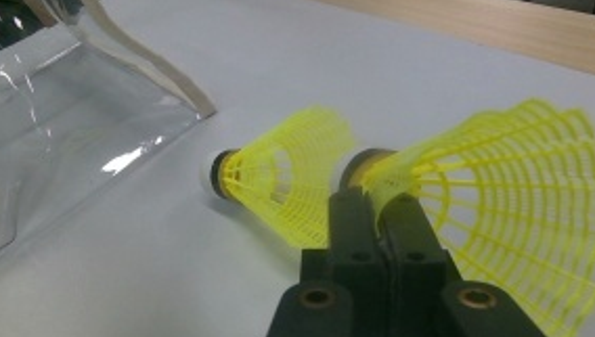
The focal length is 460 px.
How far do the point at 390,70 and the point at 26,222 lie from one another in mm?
241

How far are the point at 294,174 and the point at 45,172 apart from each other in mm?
180

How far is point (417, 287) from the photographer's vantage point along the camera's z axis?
0.075 meters

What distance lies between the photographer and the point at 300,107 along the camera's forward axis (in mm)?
296

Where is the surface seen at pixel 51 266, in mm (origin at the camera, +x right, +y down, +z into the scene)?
(-128, 52, 242)

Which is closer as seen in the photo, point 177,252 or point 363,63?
point 177,252

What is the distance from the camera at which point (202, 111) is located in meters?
0.305

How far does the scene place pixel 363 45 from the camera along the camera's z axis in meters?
0.332

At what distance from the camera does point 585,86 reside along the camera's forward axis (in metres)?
0.253

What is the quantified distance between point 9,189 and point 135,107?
0.310 ft

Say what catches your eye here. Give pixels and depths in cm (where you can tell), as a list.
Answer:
- shuttlecock (514, 206)
- bag (11, 124): 35.3 cm

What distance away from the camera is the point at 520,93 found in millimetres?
261

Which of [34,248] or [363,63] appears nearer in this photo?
[34,248]

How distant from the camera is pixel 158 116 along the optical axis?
12.61 inches

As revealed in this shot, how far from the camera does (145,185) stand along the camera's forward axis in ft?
0.892

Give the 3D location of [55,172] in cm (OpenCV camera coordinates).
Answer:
(-15.3, 0.3, 29.8)

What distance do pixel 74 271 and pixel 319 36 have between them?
0.232m

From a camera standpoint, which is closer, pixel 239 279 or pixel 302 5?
pixel 239 279
